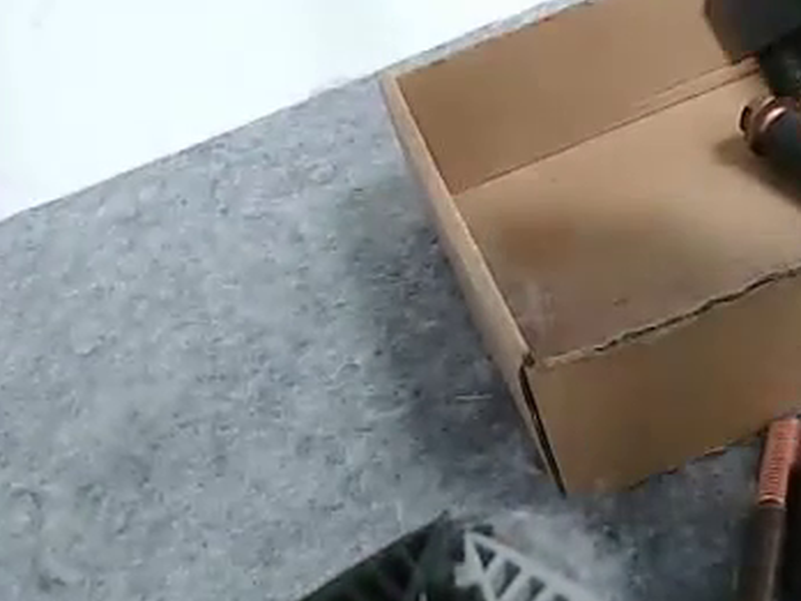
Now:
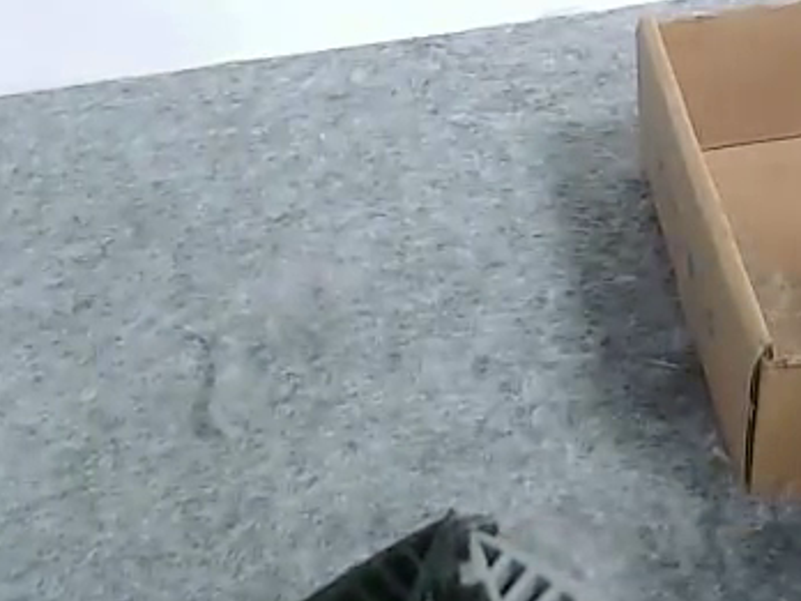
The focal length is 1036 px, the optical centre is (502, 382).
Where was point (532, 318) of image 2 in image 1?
[346, 387]
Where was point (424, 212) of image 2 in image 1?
[229, 311]
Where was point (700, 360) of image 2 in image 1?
[505, 384]
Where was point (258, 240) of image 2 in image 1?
[73, 379]
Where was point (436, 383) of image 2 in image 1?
[264, 474]
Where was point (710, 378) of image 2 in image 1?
[514, 399]
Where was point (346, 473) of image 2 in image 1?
[189, 587]
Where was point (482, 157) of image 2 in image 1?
[276, 243]
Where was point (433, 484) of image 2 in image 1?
[275, 575]
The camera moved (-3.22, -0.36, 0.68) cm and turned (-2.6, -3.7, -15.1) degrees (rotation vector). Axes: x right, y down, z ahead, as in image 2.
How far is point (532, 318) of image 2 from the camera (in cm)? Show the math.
In image 1: (346, 387)
Lens distortion: small
Without the rotation = (346, 387) rotated by (2.6, 3.7, 15.1) degrees = (423, 309)
Disparity in x = 423 - 532 = -109 px
Pixels from centre = 423 - 502 = -79 px
Depth = (focal length * move right - pixels from centre * move ahead) / disparity = (1036 * (-3.22) - (-79) * 0.68) / (-109) = (-3335.92 - (-53.72)) / (-109) = -3282.2 / (-109) = 30.1 cm
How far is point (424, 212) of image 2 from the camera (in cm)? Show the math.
In image 1: (229, 311)
Lens distortion: small
Without the rotation = (229, 311) rotated by (2.6, 3.7, 15.1) degrees = (331, 206)
Disparity in x = 331 - 424 = -93 px
Pixels from centre = 331 - 502 = -171 px
Depth = (focal length * move right - pixels from centre * move ahead) / disparity = (1036 * (-3.22) - (-171) * 0.68) / (-93) = (-3335.92 - (-116.28)) / (-93) = -3219.64 / (-93) = 34.6 cm
